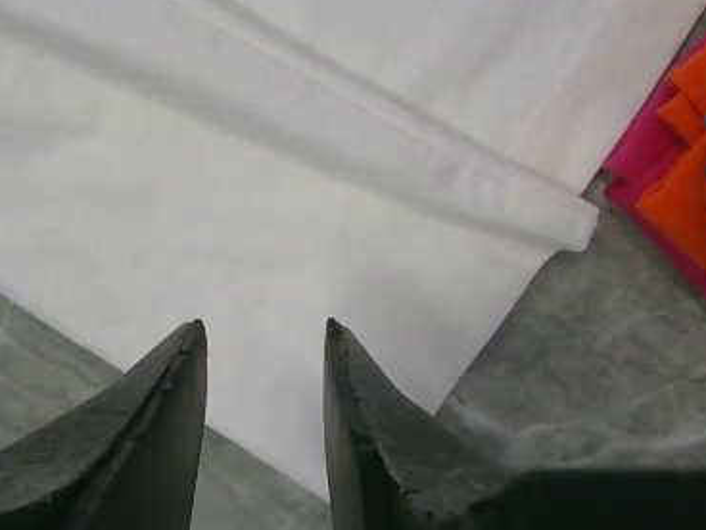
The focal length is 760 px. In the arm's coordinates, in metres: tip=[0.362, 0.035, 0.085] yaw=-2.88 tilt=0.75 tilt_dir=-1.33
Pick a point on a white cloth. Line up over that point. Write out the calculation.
White cloth: pixel (256, 62)
Where the gripper would land: (268, 283)
Gap right in the picture ≈ -0.004 m
Gap up in the picture ≈ 0.062 m
Picture right, in the arm's axes = (cos(yaw), sin(yaw)) = (cos(-2.88), sin(-2.88)) = (-0.966, -0.259)
Picture up, in the arm's axes = (-sin(yaw), cos(yaw)) = (0.259, -0.966)
Move = gap right × picture right + gap up × picture up = -0.004 × (-0.966, -0.259) + 0.062 × (0.259, -0.966) = (0.020, -0.059) m
New position = tip + move = (0.362, 0.035) + (0.020, -0.059) = (0.382, -0.024) m
Distance to move = √(0.020² + (-0.059)²) = 0.062 m
Lined up before the move (within 0.02 m)? 0.062 ≥ 0.02, so no
